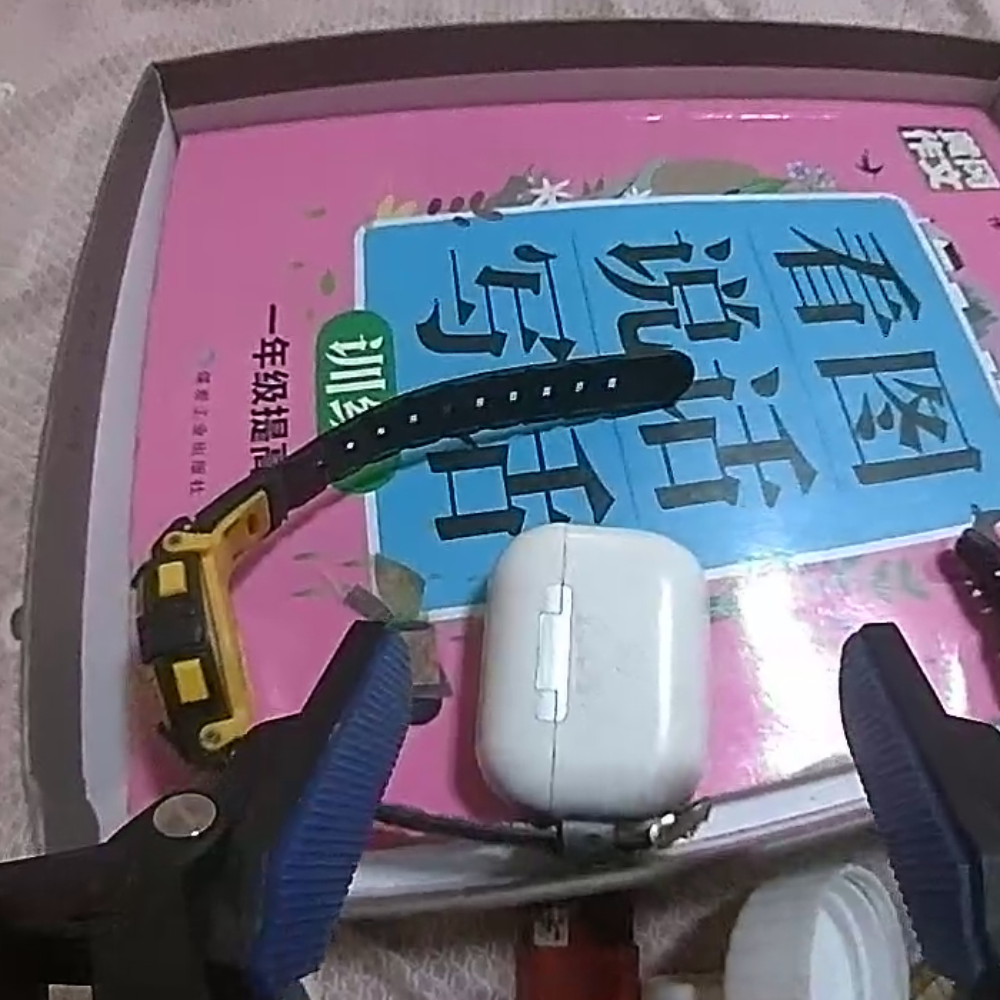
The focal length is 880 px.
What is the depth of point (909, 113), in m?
0.296
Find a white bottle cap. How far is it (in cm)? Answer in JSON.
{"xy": [817, 976], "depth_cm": 12.8}
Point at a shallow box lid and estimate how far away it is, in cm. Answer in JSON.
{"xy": [77, 417], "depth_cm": 17.0}
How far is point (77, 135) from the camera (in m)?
0.237
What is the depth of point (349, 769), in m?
0.091
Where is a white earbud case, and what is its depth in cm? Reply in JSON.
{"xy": [592, 662], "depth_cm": 15.9}
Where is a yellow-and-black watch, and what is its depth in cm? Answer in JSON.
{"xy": [189, 649], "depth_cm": 12.9}
